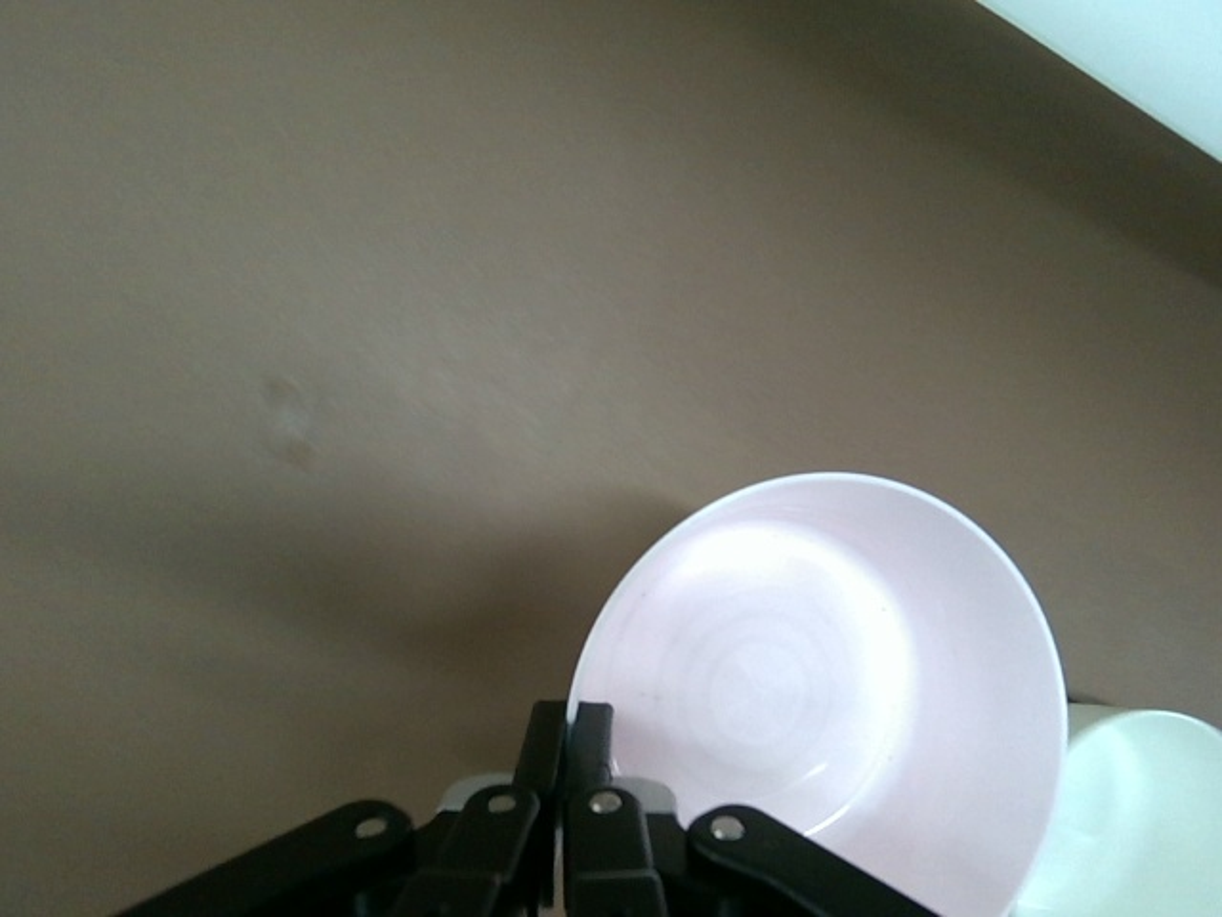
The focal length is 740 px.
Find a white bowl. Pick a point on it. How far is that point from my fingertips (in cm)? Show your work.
Where the fingertips would meet: pixel (570, 746), depth ≈ 16.4 cm
White bowl: pixel (825, 658), depth ≈ 19.4 cm
Ahead = object depth − fingertip depth = 19.4 − 16.4 = 3.0 cm
Right of the fingertips ≈ 6.5 cm
Down from the fingertips ≈ -1.2 cm
Total distance = √(ahead² + right² + down²) = √(3.0² + 6.5² + (-1.2)²) = 7.3 cm
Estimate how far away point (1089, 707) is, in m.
0.313
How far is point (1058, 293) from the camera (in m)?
0.317
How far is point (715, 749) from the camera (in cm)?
19.2
